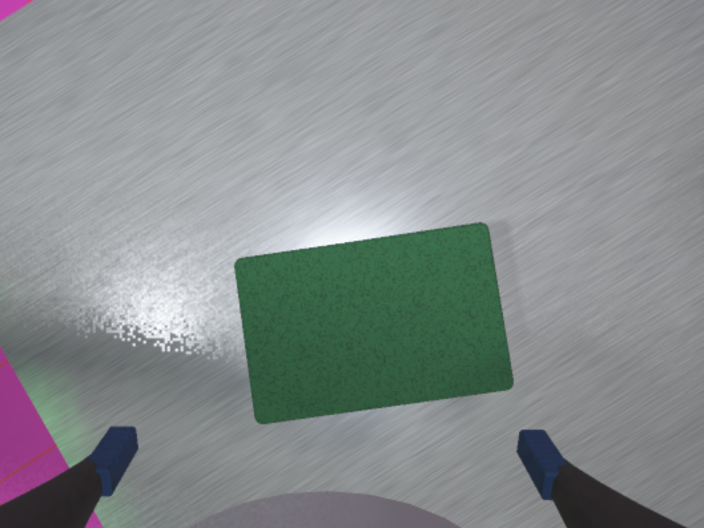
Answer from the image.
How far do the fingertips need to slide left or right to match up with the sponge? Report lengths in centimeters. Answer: 1.6 cm to the right
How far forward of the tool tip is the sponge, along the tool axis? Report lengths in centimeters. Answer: 5.0 cm
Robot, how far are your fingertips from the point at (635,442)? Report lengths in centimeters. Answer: 13.9 cm
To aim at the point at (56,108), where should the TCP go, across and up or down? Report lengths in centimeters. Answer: 11.7 cm to the left, 8.7 cm up
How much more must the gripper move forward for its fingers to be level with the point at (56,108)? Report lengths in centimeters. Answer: 10.9 cm
